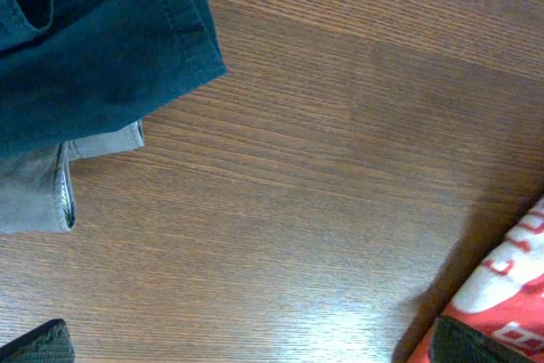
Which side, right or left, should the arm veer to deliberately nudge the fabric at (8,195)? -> left
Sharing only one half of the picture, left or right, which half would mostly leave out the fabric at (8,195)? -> right
